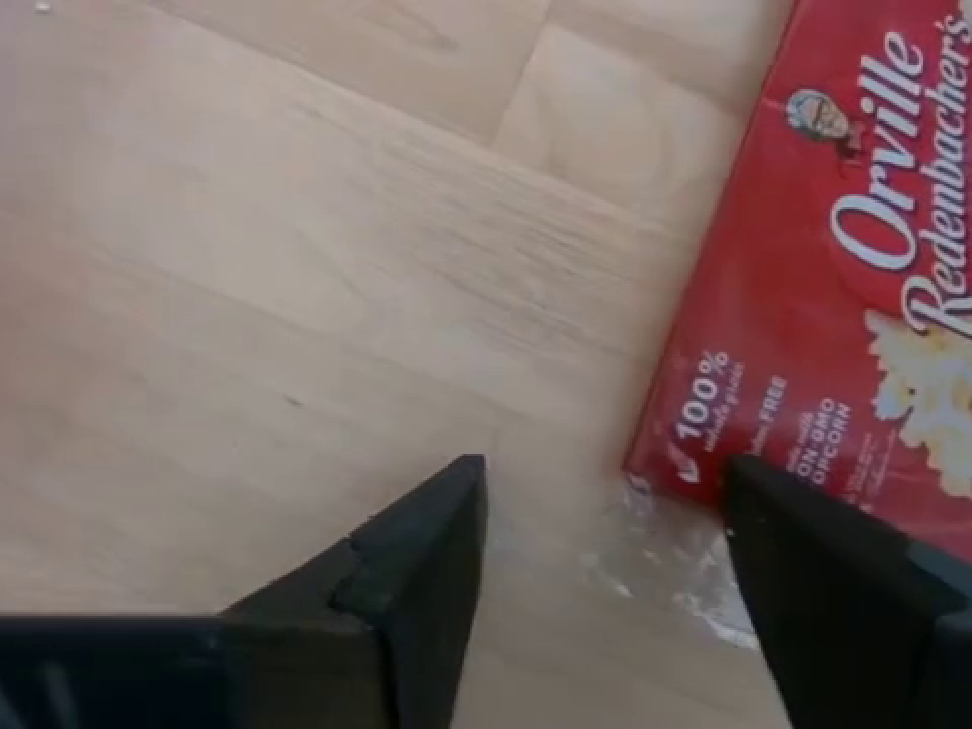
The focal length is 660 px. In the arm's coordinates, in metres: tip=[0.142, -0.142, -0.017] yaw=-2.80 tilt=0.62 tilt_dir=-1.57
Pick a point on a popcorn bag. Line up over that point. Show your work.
Popcorn bag: at (924, 347)
Where the gripper would land: (603, 478)
Offset right in the image ≈ 0.055 m
Offset up in the image ≈ 0.022 m
Image right, in the arm's axes = (cos(yaw), sin(yaw)) = (cos(-2.80), sin(-2.80)) = (-0.942, -0.335)
Image up, in the arm's axes = (-sin(yaw), cos(yaw)) = (0.335, -0.942)
Move = offset right × image right + offset up × image up = 0.055 × (-0.942, -0.335) + 0.022 × (0.335, -0.942) = (-0.044, -0.039) m
Goal = tip + move = (0.142, -0.142) + (-0.044, -0.039) = (0.098, -0.181) m
Distance to move = √((-0.044)² + (-0.039)²) = 0.059 m
Lined up before the move (within 0.02 m)? 0.059 ≥ 0.02, so no
